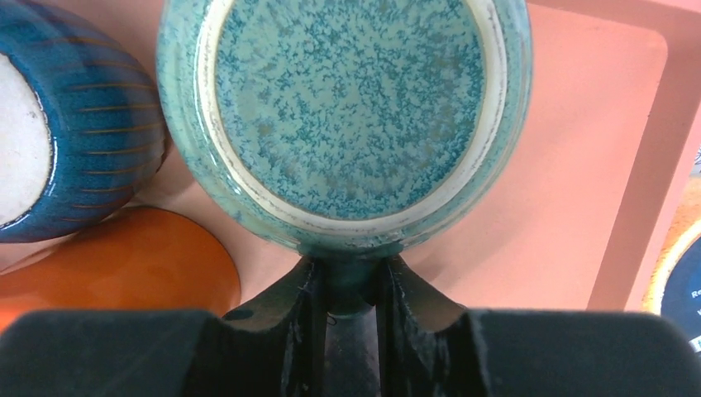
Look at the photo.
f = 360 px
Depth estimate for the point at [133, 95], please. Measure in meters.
Around 0.133m.

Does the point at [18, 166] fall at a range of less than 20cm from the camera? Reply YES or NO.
YES.

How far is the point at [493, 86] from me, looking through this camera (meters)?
0.085m from the camera.

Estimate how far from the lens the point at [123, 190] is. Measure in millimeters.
It's about 131mm away.

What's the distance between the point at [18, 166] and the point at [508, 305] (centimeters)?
roughly 22.1cm

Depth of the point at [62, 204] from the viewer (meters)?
Approximately 0.111m.

